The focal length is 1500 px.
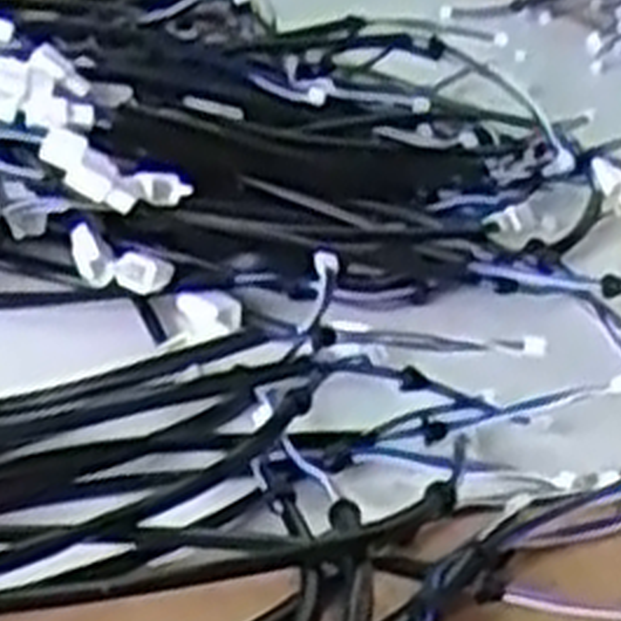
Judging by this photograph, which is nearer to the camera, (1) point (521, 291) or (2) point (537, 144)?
(1) point (521, 291)

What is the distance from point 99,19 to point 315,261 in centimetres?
22.9

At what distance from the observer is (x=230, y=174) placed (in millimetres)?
776

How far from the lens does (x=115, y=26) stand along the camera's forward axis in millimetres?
828

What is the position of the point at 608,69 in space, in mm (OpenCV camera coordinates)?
(234, -188, 1195)

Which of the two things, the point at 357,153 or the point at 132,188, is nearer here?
the point at 132,188

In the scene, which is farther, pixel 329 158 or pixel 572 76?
pixel 572 76

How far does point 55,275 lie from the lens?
72.2 cm

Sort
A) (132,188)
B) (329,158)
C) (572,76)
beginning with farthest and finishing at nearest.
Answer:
(572,76) > (329,158) > (132,188)

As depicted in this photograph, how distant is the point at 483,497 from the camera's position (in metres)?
0.541

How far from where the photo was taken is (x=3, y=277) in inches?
27.82

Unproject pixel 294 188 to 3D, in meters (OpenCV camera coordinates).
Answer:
(-0.009, -0.063, 0.792)

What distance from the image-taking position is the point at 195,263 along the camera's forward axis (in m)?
0.691

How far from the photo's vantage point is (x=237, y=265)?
686mm

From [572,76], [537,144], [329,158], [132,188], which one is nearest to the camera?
[132,188]

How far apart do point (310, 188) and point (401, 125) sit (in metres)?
0.091

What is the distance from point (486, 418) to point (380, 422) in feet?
0.142

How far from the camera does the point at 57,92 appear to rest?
738mm

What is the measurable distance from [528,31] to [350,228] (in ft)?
1.979

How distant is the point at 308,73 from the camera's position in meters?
0.873

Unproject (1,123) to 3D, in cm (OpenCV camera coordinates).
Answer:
(-14.9, -9.0, 73.4)

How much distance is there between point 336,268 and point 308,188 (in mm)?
119

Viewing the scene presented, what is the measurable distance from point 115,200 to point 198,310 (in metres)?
0.062
